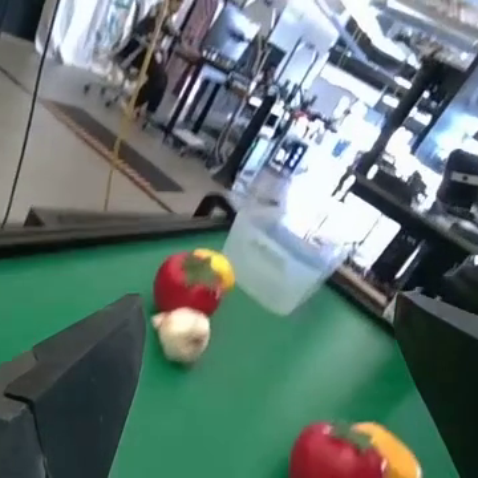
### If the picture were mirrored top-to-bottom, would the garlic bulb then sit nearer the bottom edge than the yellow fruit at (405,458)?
yes

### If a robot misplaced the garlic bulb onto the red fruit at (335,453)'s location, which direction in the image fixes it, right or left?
left

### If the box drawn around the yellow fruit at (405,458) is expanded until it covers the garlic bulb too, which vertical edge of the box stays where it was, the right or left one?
right

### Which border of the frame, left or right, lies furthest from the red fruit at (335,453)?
left

